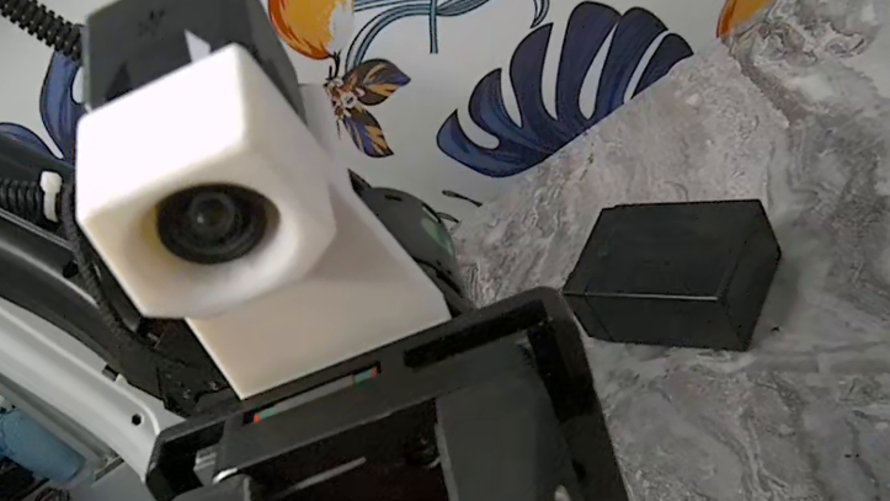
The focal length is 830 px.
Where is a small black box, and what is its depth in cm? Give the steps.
Pixel: (676, 266)
Edge pixels: (578, 263), (773, 277)
Size in the image = sqrt((773 - 578)^2 + (277 - 263)^2) = 196 px
Real size ≈ 11.1 cm
Distance = focal length * real size / size in the image = 830 * 11.1 / 196 = 47.0 cm
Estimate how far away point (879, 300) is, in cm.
44.2
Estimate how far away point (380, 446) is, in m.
0.166
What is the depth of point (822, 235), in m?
0.488
